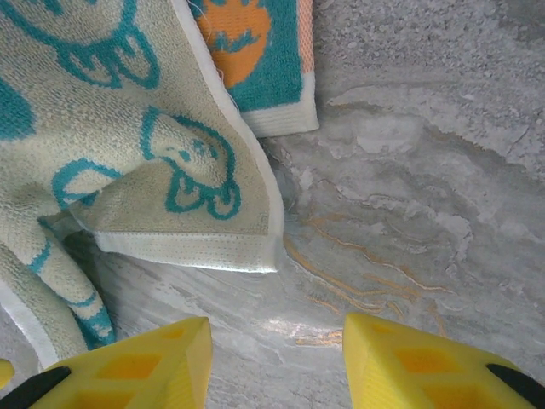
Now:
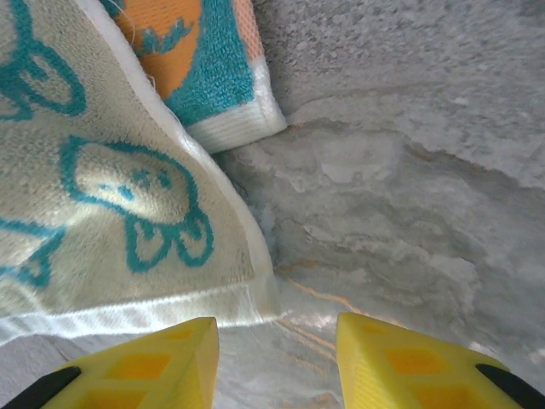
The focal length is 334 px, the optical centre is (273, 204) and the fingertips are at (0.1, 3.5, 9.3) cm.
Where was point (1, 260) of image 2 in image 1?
[82, 188]
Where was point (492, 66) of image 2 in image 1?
[494, 73]
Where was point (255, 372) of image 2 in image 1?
[276, 312]
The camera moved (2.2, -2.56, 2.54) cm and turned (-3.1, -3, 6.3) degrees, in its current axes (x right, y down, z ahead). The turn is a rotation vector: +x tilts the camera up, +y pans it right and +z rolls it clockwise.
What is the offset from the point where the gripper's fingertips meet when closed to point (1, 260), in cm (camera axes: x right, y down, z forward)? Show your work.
Match in image 1: (82, 188)
Lens distortion: small
With the camera's turn undone = (82, 188) rotated by (3.1, 3, -6.3) degrees = (103, 190)
Parallax in x = 103 − 1 = 102 px
Pixels from centre = 103 − 273 = -170 px
Depth = (focal length × move right − pixels from centre × move ahead) ÷ parallax = (334 × 2.2 − (-170) × 2.54) ÷ 102 = (734.8 − (-431.8)) ÷ 102 = 1166.6 ÷ 102 = 11.4 cm
Right of the camera = (x − centre x) × depth ÷ focal length = (1 − 273) × 11.4 ÷ 334 = -9.3 cm
Down from the camera = (y − centre y) × depth ÷ focal length = (260 − 204) × 11.4 ÷ 334 = 1.9 cm
Offset = (right, down, depth) − fingertips = (-9.3, 1.9, 11.4) − (0.1, 3.5, 9.3) = (-9.4, -1.6, 2.1) cm
Is that point where the fingertips would close? no
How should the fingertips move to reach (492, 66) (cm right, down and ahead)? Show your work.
Match in image 1: (494, 73)
Lens distortion: small
With the camera's turn undone = (494, 73) rotated by (3.1, 3, -6.3) degrees = (508, 20)
Parallax in y = 20 − 66 = -46 px
Pixels from centre = 20 − 204 = -184 px
Depth = (focal length × move down − pixels from centre × move ahead) ÷ parallax = (334 × (-2.56) − (-184) × 2.54) ÷ (-46) = (-855.04 − (-467.36)) ÷ (-46) = -387.68 ÷ (-46) = 8.4 cm
Right of the camera = (x − centre x) × depth ÷ focal length = (492 − 273) × 8.4 ÷ 334 = 5.5 cm
Down from the camera = (y − centre y) × depth ÷ focal length = (66 − 204) × 8.4 ÷ 334 = -3.5 cm
Offset = (right, down, depth) − fingertips = (5.5, -3.5, 8.4) − (0.1, 3.5, 9.3) = (5.4, -7.0, -0.9) cm
Is that point where the fingertips would close? no
